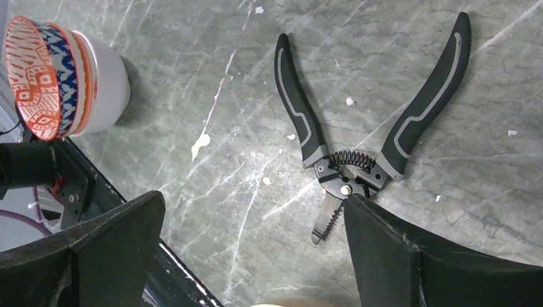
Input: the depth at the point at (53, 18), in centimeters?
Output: The camera is 47.6 cm from the point at (53, 18).
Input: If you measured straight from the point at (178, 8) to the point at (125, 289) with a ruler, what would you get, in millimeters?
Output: ~297 mm
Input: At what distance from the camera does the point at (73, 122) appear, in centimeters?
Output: About 32.2 cm from the camera.
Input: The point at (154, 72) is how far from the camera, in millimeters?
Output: Approximately 358 mm.
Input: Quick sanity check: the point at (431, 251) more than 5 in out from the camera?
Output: No.
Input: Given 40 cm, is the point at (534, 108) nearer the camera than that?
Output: Yes.
